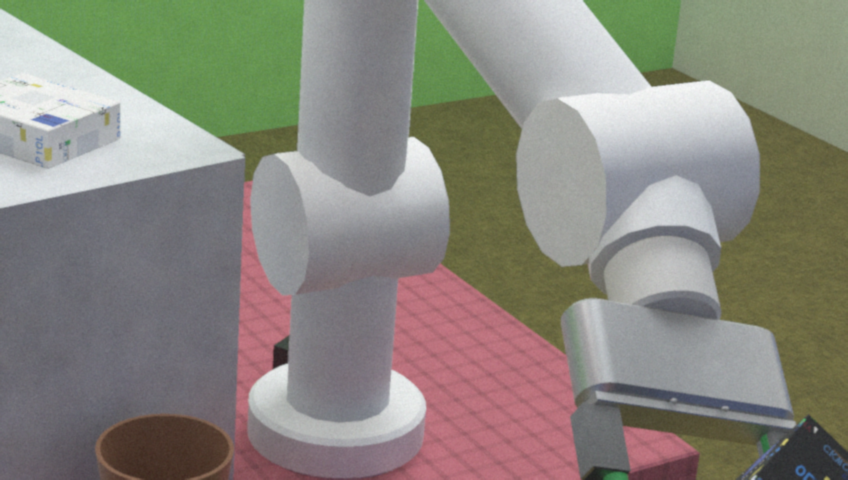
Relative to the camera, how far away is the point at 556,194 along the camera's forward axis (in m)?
1.153

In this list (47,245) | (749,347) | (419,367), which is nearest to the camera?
(749,347)

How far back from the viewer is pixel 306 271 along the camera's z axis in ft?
4.348

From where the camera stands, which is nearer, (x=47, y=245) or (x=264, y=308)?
(x=47, y=245)

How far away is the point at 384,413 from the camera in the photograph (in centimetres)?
142.6

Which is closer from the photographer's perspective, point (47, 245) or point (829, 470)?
point (829, 470)

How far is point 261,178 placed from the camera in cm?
137.5

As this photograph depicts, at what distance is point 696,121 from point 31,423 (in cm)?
47.8

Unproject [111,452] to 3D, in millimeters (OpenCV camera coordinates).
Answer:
(-210, 143, 1262)

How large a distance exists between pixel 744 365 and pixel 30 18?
3.046 metres

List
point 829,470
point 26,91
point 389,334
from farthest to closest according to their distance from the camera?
point 389,334, point 26,91, point 829,470

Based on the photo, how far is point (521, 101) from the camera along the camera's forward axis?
1176 mm

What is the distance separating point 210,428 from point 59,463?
104mm

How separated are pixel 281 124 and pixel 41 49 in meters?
2.918

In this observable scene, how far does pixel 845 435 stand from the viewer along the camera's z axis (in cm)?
321.1

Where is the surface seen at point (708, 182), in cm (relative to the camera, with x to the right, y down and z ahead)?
(17.2, -3.5, 113.8)

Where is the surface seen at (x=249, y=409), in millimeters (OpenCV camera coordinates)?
(-133, 129, 1432)

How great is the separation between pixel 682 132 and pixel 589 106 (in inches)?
2.32

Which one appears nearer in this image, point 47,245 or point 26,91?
point 47,245

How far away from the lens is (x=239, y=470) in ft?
4.601

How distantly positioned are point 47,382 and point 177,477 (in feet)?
0.388

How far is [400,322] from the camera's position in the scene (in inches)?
64.87

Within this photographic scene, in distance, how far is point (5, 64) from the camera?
4.630 ft
